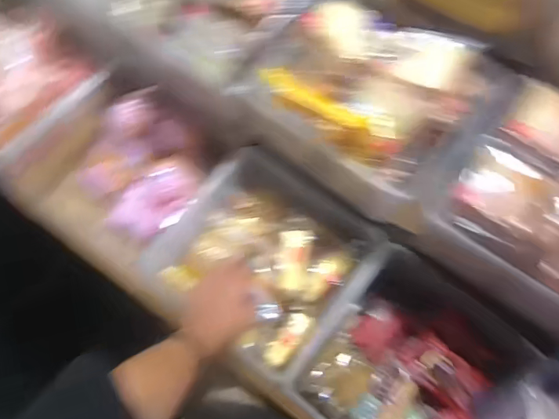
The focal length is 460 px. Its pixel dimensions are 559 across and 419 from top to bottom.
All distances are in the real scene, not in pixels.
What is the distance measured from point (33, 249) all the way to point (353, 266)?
164.4 cm

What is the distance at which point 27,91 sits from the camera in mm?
838

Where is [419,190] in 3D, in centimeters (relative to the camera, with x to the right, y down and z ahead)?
(19.5, -2.6, 64.3)

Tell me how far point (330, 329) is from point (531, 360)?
1.053 ft

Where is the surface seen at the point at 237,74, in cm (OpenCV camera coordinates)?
(-6.4, -20.6, 71.0)

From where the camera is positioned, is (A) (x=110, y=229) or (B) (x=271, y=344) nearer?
(B) (x=271, y=344)

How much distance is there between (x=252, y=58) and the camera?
2.267 feet

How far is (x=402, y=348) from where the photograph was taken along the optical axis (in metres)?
0.795

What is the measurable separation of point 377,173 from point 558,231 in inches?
9.22

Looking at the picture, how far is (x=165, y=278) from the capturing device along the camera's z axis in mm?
797

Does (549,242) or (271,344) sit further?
(271,344)

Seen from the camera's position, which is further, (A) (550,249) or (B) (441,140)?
(B) (441,140)

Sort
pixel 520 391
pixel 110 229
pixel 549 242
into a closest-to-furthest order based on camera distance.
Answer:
pixel 549 242, pixel 520 391, pixel 110 229

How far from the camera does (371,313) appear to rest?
825 millimetres

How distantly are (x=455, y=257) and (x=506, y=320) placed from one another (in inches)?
5.06

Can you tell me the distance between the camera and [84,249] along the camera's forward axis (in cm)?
87.6

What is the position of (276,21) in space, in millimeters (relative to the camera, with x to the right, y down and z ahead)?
(-5, -286, 716)

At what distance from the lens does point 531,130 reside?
69.4cm

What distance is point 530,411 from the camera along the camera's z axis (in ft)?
2.129

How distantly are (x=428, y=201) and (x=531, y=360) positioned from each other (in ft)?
1.081

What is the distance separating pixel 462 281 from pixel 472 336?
10.2 centimetres

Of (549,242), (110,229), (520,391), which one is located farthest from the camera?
(110,229)

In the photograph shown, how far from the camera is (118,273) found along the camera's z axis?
2.850 feet
